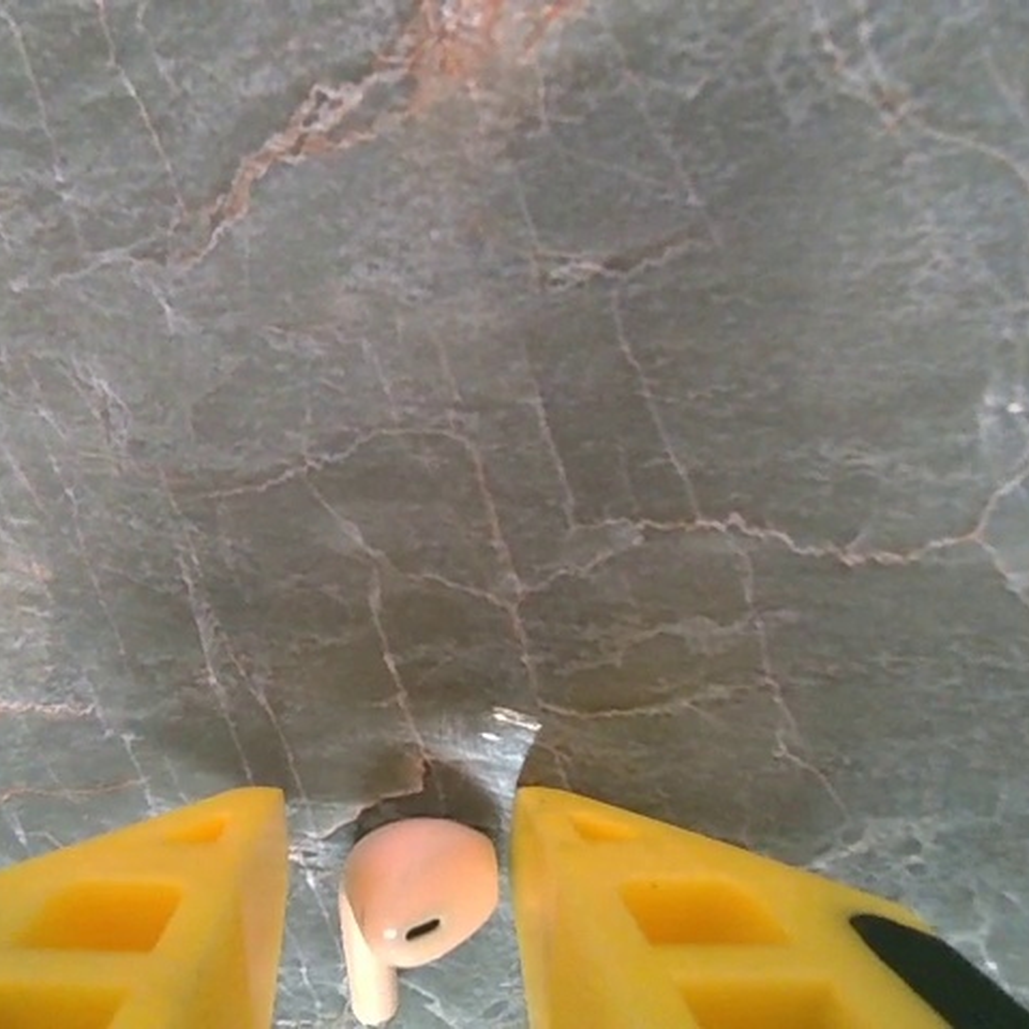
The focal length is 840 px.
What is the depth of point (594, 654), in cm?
8.3
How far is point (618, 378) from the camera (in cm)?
7.4
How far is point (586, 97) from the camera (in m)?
0.067
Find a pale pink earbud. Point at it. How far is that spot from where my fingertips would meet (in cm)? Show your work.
Where the fingertips would meet: pixel (399, 822), depth ≈ 9.3 cm
Pale pink earbud: pixel (419, 888), depth ≈ 8.7 cm
Ahead = object depth - fingertip depth = 8.7 - 9.3 = -0.6 cm
Right of the fingertips ≈ 0.2 cm
Down from the fingertips ≈ 0.5 cm
Straight-line distance = sqrt(ahead^2 + right^2 + down^2) = sqrt((-0.6)^2 + 0.2^2 + 0.5^2) = 0.8 cm
